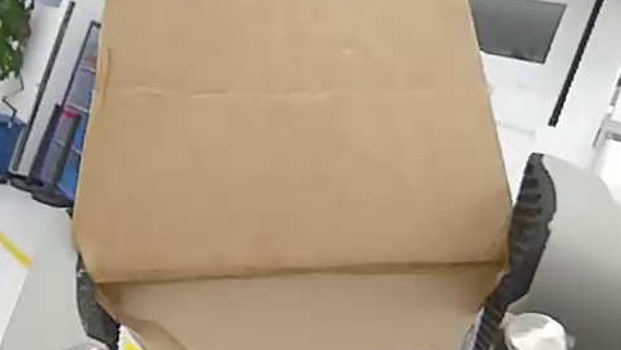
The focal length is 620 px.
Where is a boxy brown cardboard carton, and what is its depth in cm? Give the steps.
Pixel: (296, 181)
Edges: (82, 167), (500, 154)
Size in the image = √((500 - 82)² + (167 - 154)²) = 418 px
True size ≈ 7.7 cm
Depth = focal length × true size / size in the image = 620 × 7.7 / 418 = 11.4 cm
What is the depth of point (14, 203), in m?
4.884
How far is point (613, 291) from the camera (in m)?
0.092
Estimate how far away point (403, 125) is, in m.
0.119
